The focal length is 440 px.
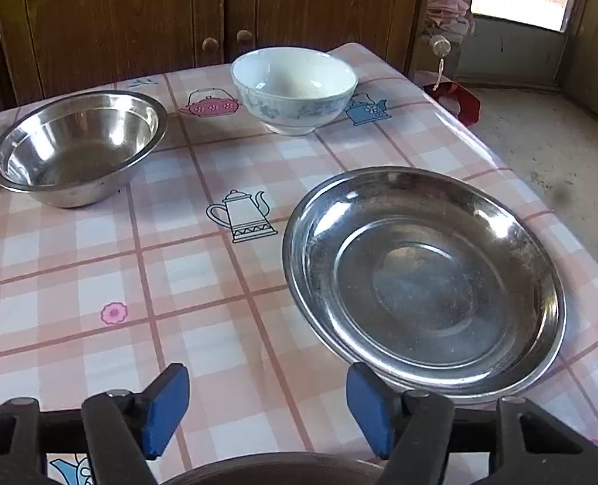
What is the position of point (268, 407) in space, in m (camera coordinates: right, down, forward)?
(-0.017, 0.096, 0.242)

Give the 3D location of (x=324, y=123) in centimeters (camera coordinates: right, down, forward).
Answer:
(2.6, -12.1, 43.2)

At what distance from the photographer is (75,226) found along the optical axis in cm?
33.4

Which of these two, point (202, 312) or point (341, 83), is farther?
point (341, 83)

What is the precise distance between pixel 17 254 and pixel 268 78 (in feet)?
1.039

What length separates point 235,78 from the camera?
0.408 meters

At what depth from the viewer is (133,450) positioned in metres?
0.070

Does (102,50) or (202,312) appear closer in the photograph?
(202,312)

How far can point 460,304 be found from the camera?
308mm

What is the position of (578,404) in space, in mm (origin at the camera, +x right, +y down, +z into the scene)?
(205, 112, 252)

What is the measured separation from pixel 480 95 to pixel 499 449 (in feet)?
6.172

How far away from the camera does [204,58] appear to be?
69.2cm

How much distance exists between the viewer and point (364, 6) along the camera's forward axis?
0.721m

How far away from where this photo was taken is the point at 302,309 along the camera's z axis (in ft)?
0.853

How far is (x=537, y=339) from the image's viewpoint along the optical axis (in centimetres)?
26.9

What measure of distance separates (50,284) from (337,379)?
0.719ft

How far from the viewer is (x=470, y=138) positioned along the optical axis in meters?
0.457

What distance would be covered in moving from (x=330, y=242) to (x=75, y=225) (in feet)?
0.694

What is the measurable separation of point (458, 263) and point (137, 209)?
0.269m

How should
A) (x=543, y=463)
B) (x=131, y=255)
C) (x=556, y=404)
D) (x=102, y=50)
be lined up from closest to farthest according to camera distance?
(x=543, y=463), (x=556, y=404), (x=131, y=255), (x=102, y=50)

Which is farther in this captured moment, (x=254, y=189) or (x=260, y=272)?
(x=254, y=189)

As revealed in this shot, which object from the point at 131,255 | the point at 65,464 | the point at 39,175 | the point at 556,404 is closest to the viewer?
the point at 65,464

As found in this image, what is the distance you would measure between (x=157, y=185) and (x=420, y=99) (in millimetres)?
332
